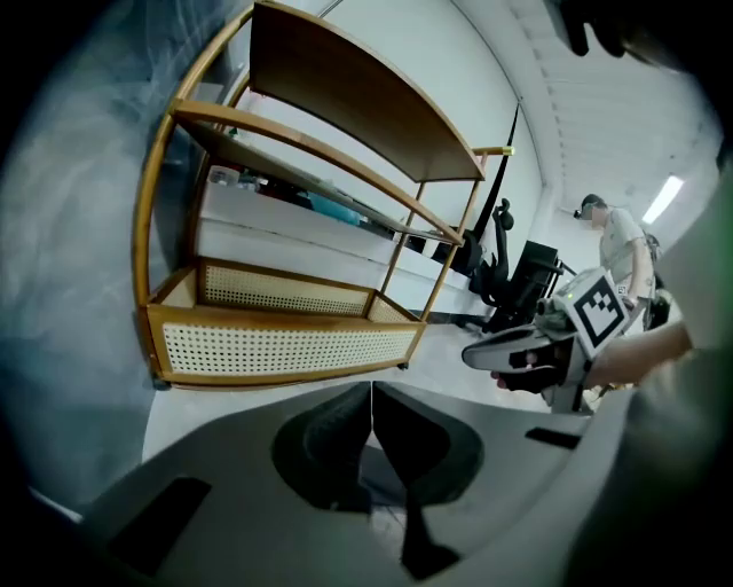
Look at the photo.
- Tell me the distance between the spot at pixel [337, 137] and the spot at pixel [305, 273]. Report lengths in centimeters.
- ~55.7 centimetres
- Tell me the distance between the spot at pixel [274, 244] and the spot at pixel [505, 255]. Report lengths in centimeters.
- ~139.3 centimetres
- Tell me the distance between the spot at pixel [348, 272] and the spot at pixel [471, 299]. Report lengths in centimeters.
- ~120.7 centimetres
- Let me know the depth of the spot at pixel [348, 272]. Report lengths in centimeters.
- ~64.8 centimetres
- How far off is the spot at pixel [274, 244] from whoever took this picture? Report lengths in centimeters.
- ~47.1 centimetres
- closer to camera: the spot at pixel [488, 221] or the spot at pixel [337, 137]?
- the spot at pixel [337, 137]
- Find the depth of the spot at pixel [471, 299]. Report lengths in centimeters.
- ~136.0 centimetres
